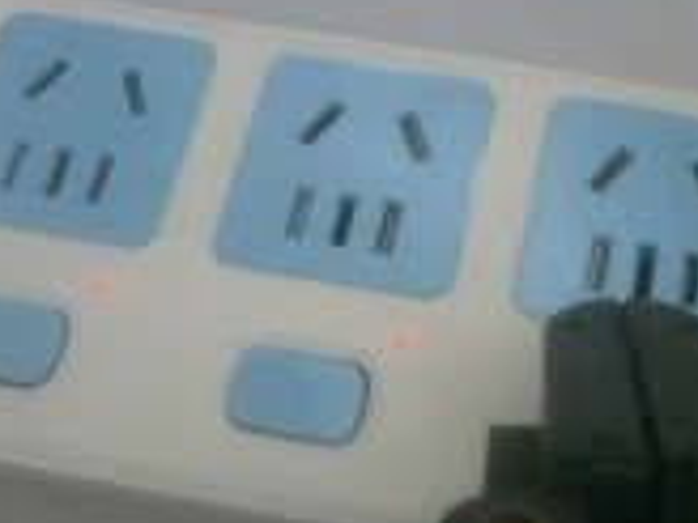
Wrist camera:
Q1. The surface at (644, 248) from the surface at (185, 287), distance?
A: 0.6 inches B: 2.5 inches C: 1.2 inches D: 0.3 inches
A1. B

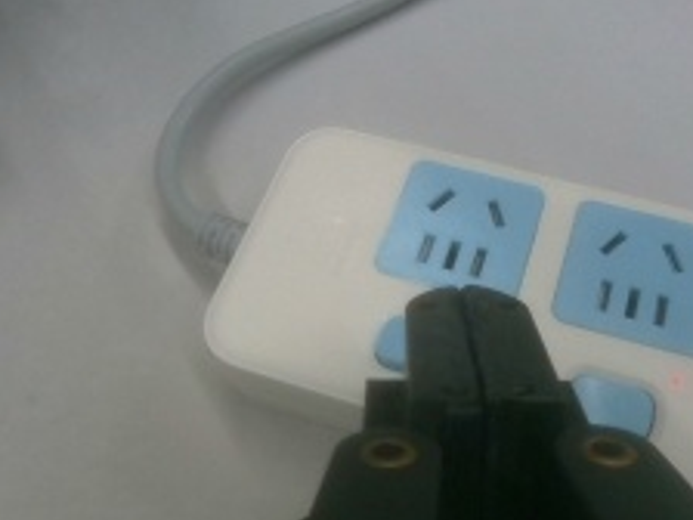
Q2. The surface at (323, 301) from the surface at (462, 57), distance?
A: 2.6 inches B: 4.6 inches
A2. B

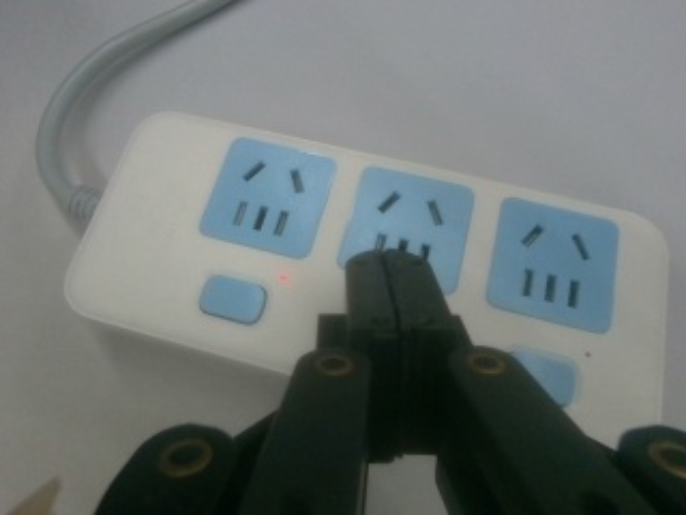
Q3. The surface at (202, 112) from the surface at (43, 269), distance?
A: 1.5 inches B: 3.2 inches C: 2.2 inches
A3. B

